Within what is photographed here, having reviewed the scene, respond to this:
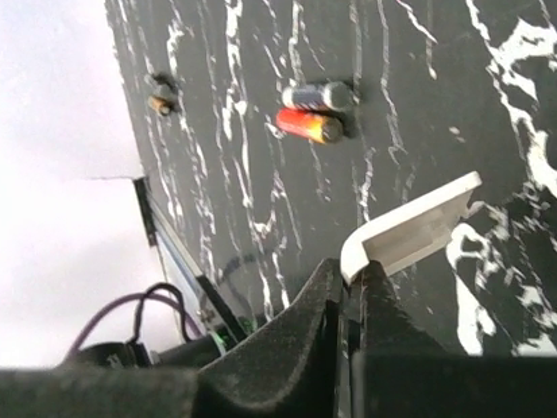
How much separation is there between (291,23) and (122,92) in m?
0.50

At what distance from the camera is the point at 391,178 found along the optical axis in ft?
0.66

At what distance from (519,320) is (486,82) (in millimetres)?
67

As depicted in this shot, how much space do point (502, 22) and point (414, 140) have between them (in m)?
0.06

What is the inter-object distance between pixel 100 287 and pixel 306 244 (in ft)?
1.85

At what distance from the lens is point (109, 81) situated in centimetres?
69.5

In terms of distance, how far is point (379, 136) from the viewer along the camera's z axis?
0.20 meters

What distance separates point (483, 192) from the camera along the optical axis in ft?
0.51

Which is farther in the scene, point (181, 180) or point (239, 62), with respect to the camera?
point (181, 180)

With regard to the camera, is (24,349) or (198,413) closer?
(198,413)

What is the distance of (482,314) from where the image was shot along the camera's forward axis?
173mm

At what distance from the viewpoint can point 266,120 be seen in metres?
0.30

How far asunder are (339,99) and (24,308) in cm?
66.6

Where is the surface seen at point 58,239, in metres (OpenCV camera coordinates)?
(-0.256, 0.036, 0.750)

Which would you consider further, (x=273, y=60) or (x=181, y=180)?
(x=181, y=180)

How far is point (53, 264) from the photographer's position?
76.1 centimetres

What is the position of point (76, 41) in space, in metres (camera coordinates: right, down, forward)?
(-0.211, -0.180, 0.666)

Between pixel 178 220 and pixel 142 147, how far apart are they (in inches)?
4.81

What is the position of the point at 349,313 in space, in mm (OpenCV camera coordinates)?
(13, 19, 103)

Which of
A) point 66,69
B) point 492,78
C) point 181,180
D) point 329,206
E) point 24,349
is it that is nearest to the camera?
point 492,78

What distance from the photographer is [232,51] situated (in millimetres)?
314

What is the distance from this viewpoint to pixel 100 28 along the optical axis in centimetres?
66.8

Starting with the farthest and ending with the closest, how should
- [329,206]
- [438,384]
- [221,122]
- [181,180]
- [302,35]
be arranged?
[181,180]
[221,122]
[329,206]
[302,35]
[438,384]
